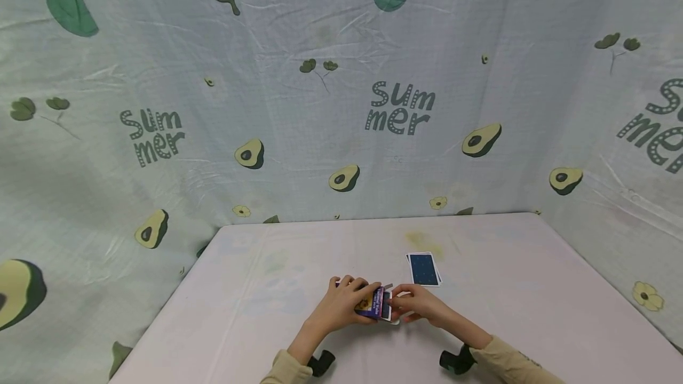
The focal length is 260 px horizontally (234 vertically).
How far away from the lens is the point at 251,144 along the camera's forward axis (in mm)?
670

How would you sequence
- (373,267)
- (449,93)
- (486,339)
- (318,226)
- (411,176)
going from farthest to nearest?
(318,226)
(411,176)
(373,267)
(449,93)
(486,339)

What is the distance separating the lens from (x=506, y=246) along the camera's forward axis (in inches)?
25.60

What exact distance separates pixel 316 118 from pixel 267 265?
44.1 cm

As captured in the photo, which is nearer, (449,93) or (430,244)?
(449,93)

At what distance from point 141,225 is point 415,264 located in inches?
24.77

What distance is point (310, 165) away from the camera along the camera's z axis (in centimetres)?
70.4

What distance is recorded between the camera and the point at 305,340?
0.405m

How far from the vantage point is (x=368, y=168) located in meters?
0.702

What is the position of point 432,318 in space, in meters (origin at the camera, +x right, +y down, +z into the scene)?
(0.149, 0.236, 0.433)

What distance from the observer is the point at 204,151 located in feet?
2.191

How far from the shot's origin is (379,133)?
0.645 m

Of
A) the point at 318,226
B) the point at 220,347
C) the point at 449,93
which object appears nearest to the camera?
the point at 220,347

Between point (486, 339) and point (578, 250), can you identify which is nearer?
point (486, 339)

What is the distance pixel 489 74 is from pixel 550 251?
49.1cm

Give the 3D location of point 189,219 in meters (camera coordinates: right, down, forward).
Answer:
(-0.436, 0.084, 0.720)

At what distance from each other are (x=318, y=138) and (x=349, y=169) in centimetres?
12.8

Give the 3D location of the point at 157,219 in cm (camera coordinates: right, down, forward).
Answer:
(-42.8, 6.8, 58.5)

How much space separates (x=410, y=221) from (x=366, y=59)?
1.643 ft

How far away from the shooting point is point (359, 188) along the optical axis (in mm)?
745

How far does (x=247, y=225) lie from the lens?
32.76 inches

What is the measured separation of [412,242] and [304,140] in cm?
41.9
